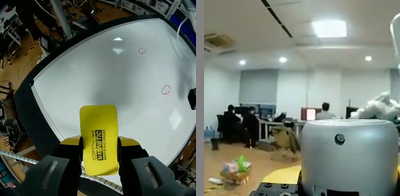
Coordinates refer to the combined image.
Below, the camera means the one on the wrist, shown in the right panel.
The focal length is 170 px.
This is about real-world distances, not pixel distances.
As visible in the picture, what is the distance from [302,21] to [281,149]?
2.874m

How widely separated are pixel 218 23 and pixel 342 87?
3.647 meters

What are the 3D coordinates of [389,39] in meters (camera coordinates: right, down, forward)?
(1.756, -1.251, 3.093)

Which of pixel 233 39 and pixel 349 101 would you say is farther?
pixel 349 101

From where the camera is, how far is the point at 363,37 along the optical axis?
10.626 ft

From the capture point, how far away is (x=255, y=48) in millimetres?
4169

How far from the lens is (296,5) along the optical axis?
2384 millimetres

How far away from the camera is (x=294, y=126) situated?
4687 millimetres

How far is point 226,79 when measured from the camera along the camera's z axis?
5435mm

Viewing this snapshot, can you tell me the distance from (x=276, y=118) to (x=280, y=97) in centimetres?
66.6

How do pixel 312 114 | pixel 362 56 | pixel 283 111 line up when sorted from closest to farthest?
pixel 362 56 < pixel 312 114 < pixel 283 111

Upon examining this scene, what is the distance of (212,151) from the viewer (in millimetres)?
3736

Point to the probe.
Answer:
[350, 193]

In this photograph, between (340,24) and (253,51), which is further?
(253,51)

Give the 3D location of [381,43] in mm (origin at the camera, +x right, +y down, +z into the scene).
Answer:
(1701, -1225, 3341)

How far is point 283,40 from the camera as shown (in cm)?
369.8

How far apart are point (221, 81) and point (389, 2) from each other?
515.0 cm

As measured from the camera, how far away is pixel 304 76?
5.143 meters
